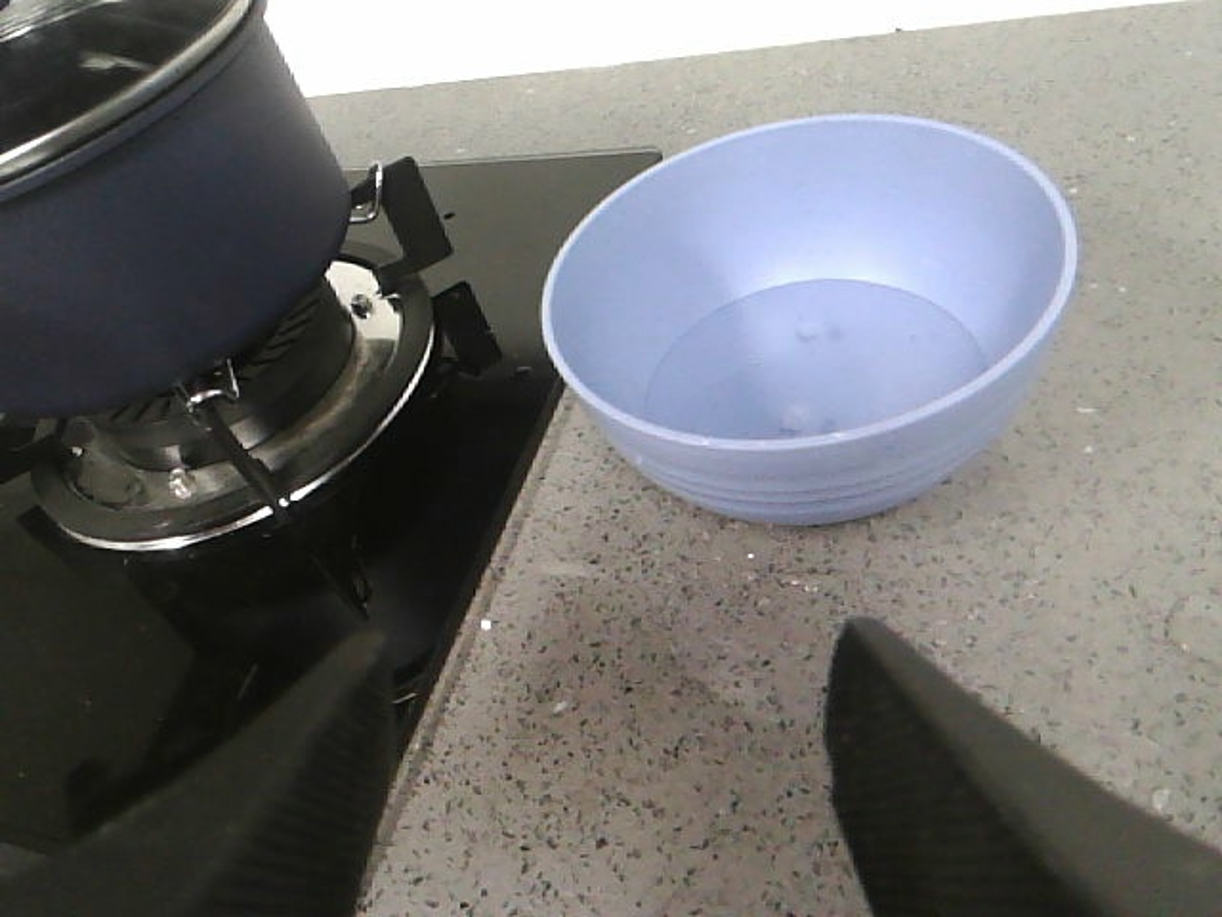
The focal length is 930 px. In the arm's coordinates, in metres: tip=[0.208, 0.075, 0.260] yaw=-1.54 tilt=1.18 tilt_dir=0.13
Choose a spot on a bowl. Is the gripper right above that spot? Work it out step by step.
Bowl: pixel (804, 316)
Spot straight below the gripper: below the image
Error right in the image ≈ 0.043 m
Error up in the image ≈ 0.204 m
Image right, in the arm's axes = (cos(yaw), sin(yaw)) = (cos(-1.54), sin(-1.54)) = (0.031, -1.000)
Image up, in the arm's axes = (-sin(yaw), cos(yaw)) = (1.000, 0.031)
Move = error right × image right + error up × image up = 0.043 × (0.031, -1.000) + 0.204 × (1.000, 0.031) = (0.205, -0.037) m
Target = tip + move = (0.208, 0.075) + (0.205, -0.037) = (0.413, 0.038) m
Length of the move = √(0.205² + (-0.037)²) = 0.208 m
Lined up (within 0.02 m)? 0.208 ≥ 0.02, so no
